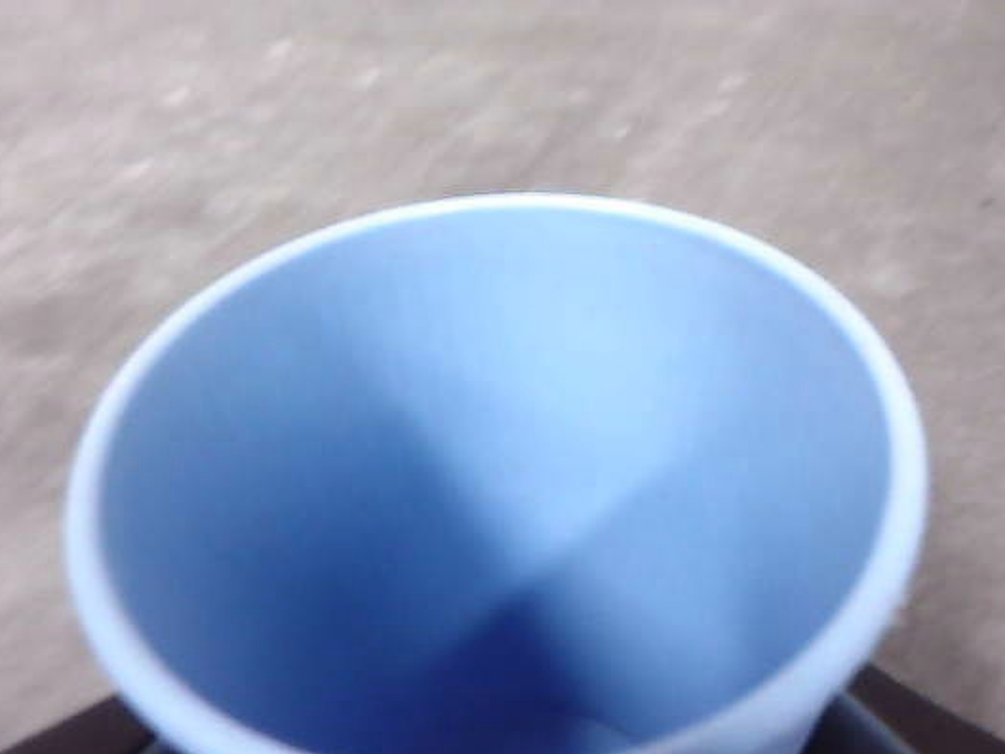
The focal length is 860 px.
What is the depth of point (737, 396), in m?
0.11
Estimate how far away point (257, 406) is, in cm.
10.7
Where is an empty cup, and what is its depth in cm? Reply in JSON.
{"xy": [505, 515], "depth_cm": 14.1}
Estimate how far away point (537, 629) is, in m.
0.16
